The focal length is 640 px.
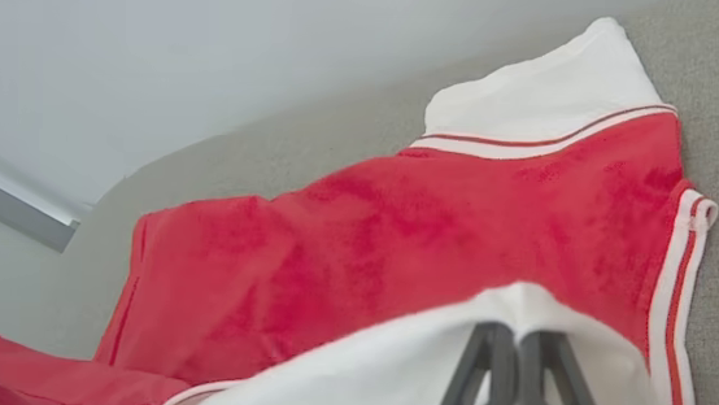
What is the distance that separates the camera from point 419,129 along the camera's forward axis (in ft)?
1.343

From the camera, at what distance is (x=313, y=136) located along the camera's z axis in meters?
0.496

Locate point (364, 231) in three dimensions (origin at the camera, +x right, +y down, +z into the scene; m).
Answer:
(0.003, 0.016, 0.347)

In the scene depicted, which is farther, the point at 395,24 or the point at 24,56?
the point at 24,56

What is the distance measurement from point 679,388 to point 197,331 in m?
0.283

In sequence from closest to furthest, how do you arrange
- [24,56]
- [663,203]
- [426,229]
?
[663,203] → [426,229] → [24,56]

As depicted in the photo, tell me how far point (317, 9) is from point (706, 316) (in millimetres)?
502

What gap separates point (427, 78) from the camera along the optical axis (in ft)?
1.507

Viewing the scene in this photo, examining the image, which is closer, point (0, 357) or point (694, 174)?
point (694, 174)

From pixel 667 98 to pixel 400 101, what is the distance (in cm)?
20.3

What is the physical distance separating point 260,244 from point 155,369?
0.094 meters

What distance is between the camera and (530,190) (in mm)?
295

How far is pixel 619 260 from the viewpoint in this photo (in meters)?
0.235

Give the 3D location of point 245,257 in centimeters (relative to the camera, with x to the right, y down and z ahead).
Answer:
(-6.5, 3.4, 40.8)

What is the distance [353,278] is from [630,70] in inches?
7.02

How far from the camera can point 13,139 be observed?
1012 mm

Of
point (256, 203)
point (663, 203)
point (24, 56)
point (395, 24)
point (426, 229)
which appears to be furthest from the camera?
point (24, 56)

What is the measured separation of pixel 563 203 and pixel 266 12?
0.458 meters

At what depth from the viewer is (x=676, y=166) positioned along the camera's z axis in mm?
242

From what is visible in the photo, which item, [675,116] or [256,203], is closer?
[675,116]

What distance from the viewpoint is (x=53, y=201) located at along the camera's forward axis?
3.762 feet

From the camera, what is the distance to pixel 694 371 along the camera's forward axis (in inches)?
7.94

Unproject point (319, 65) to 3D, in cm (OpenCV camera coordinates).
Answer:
(-3.7, -13.7, 69.6)
